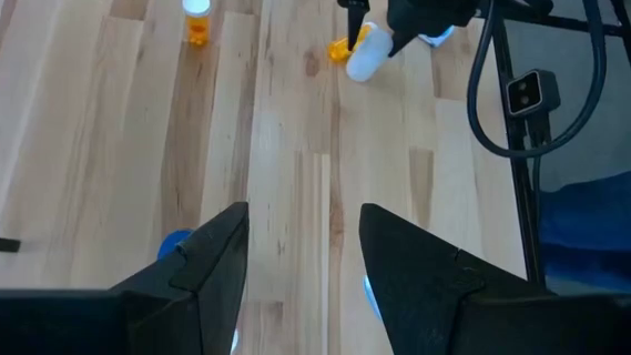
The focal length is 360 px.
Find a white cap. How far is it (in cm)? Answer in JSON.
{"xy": [195, 0], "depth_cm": 35.3}
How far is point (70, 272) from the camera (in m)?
0.325
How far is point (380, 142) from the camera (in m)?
0.412
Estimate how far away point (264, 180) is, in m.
0.378
